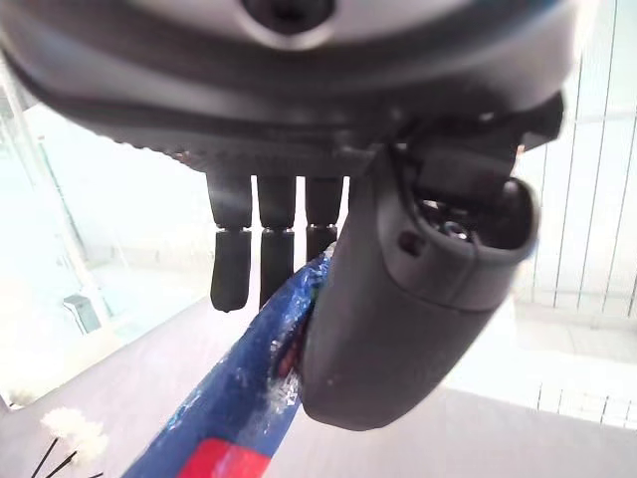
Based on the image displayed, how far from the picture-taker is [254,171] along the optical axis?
77 mm

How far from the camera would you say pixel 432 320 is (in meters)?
0.061

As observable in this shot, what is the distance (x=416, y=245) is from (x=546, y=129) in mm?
28

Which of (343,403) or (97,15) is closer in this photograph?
(97,15)

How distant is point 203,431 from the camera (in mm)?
74

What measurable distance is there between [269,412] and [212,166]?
68 millimetres

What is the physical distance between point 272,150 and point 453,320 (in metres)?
0.050

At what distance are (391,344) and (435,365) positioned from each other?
0.037ft

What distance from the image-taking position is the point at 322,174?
7.0 cm

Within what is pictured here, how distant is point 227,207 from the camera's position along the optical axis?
13.3cm

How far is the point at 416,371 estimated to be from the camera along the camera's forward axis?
2.67 inches

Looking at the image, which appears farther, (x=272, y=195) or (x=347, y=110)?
(x=272, y=195)

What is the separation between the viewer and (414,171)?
2.21 inches

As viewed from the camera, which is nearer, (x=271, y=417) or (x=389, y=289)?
(x=389, y=289)

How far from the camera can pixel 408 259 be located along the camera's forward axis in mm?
56

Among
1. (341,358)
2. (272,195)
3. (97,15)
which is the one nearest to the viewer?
(97,15)

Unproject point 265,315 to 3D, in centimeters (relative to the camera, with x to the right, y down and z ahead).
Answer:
(-1.7, 2.2, 9.8)

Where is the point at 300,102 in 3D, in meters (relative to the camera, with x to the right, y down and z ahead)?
(-0.003, -0.024, 0.049)

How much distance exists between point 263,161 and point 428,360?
0.059 metres

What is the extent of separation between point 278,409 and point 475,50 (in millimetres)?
92

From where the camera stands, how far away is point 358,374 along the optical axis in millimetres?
72

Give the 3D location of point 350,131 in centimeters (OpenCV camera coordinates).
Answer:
(0.6, -2.1, 5.4)

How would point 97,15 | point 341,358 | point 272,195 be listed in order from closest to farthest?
point 97,15, point 341,358, point 272,195
